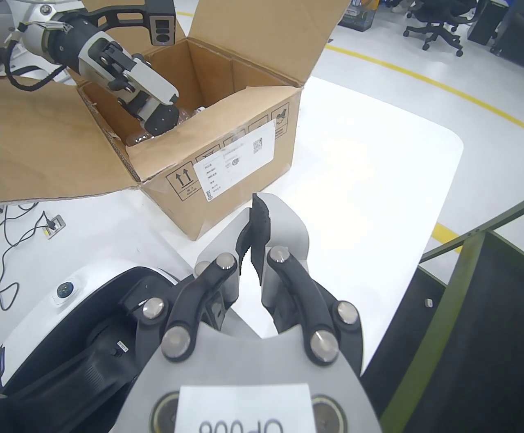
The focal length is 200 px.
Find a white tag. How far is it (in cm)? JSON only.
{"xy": [272, 408], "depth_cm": 4.5}
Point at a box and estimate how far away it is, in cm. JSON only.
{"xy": [246, 59], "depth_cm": 28.4}
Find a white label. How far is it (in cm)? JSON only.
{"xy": [240, 158], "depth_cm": 27.1}
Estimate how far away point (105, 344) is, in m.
0.568
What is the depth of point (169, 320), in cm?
6.5
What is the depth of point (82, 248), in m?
0.986
